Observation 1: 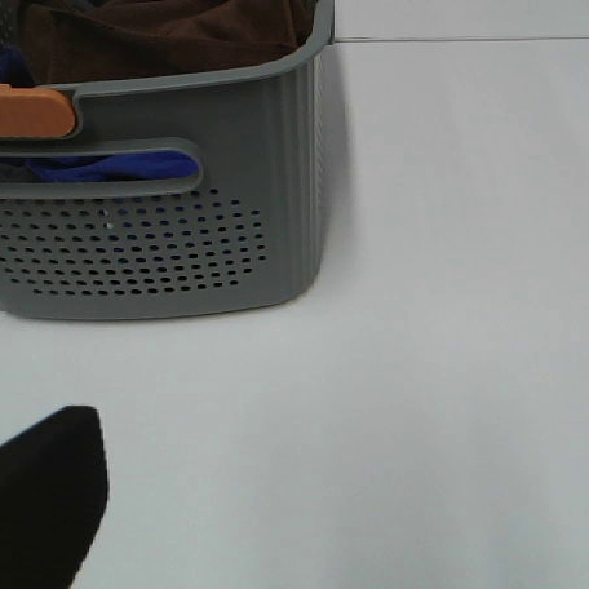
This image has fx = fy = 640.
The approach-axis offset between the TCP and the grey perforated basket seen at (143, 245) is 0.260 m.
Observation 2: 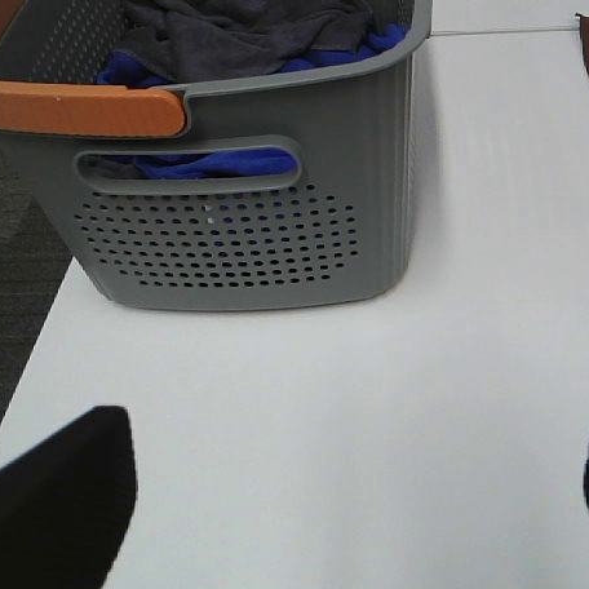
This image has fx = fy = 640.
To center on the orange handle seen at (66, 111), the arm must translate left.
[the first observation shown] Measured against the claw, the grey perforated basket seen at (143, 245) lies left.
